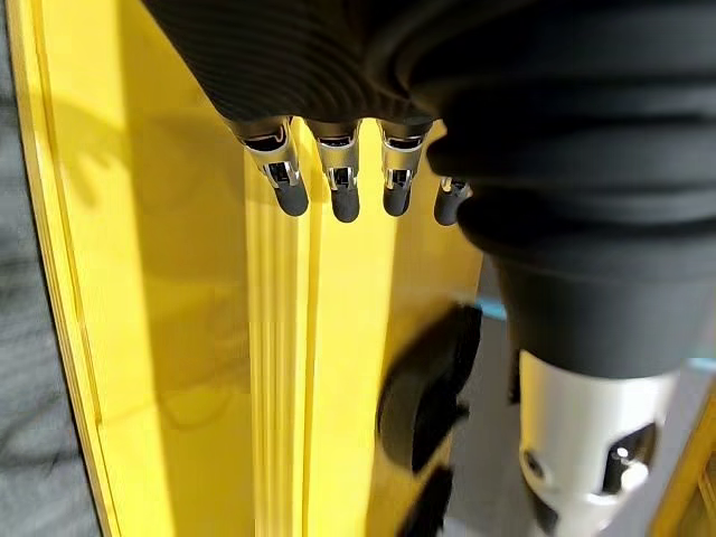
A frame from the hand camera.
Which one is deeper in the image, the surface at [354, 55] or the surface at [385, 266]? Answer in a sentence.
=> I'd go with the surface at [385, 266].
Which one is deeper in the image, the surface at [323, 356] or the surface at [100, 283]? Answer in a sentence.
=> I'd go with the surface at [100, 283].
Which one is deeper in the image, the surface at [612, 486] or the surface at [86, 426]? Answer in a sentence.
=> I'd go with the surface at [86, 426].
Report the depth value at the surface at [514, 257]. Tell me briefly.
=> 5.8 centimetres.
